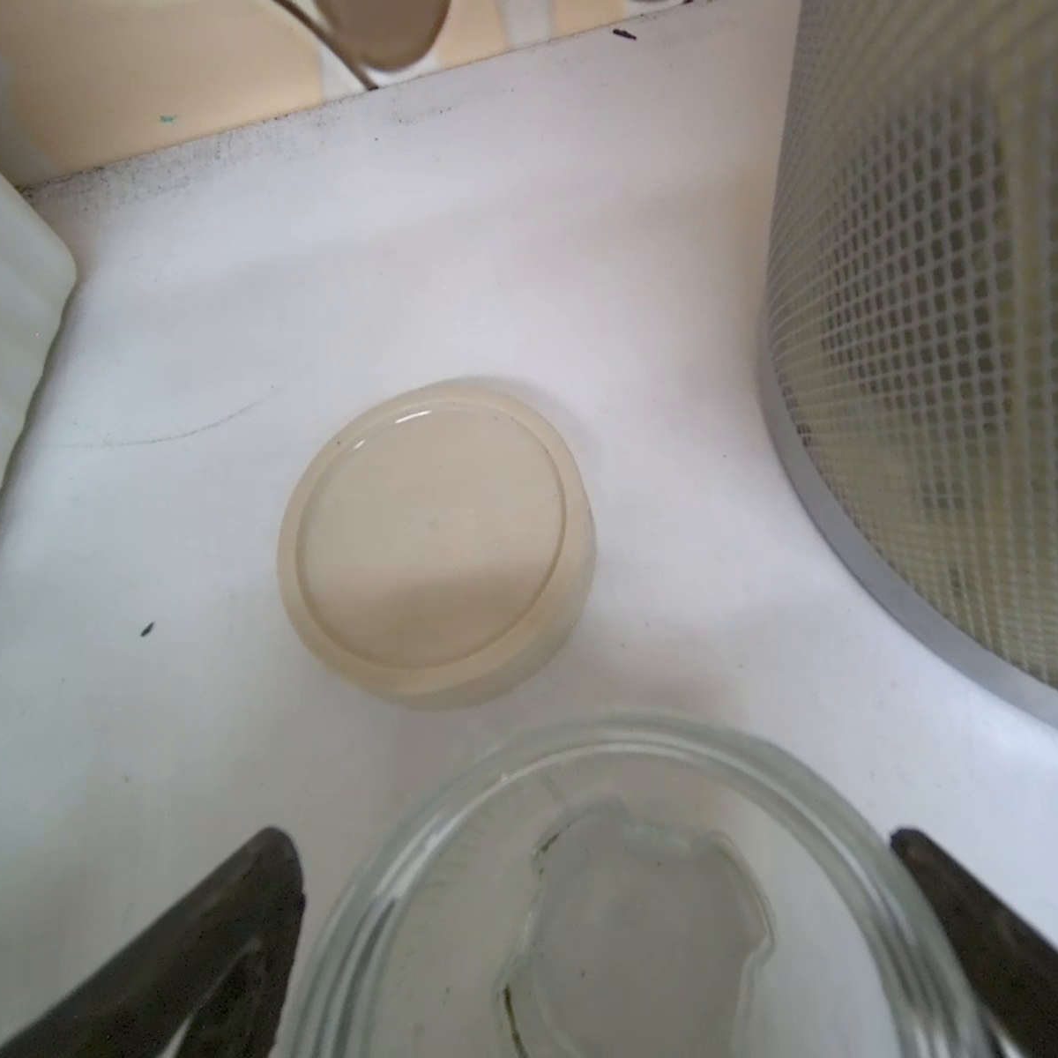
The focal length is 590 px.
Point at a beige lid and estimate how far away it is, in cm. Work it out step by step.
Pixel: (438, 526)
Opposite edges: (387, 696), (492, 391)
Size in the image = sqrt((492 - 387)^2 + (696 - 391)^2) = 323 px
True size ≈ 8.5 cm
Distance = focal length * true size / size in the image = 590 * 8.5 / 323 = 15.5 cm
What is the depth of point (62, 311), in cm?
20.7
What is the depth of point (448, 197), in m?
0.226
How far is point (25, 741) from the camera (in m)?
0.153
